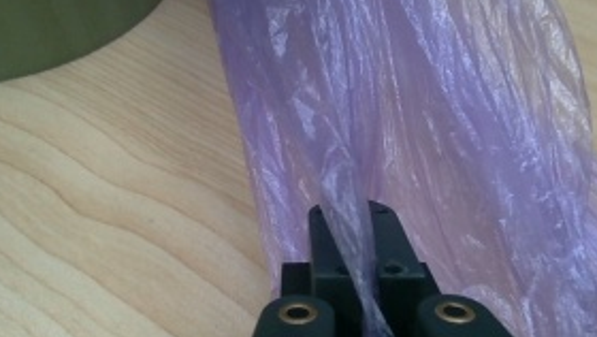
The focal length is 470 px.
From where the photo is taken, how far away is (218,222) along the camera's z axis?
0.151 m

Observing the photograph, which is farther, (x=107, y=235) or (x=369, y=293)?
(x=107, y=235)

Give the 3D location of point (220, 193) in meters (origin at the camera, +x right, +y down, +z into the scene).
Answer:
(-0.026, 0.009, 0.158)

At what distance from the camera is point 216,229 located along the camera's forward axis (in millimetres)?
150

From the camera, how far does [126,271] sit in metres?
0.141

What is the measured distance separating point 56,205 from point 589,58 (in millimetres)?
220

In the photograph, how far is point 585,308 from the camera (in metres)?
0.111

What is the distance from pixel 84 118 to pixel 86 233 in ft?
0.169

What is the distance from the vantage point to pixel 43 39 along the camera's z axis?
0.607ft

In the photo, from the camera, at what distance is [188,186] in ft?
0.525

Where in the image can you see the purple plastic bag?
(412, 105)

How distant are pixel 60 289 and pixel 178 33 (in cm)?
12.1

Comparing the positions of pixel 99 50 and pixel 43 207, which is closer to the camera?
pixel 43 207

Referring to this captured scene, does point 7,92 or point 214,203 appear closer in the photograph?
point 214,203

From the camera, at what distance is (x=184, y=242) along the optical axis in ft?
0.482

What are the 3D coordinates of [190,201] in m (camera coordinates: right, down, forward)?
(-0.036, 0.011, 0.156)

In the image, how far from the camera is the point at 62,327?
0.130 metres

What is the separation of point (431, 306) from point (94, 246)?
0.114 metres
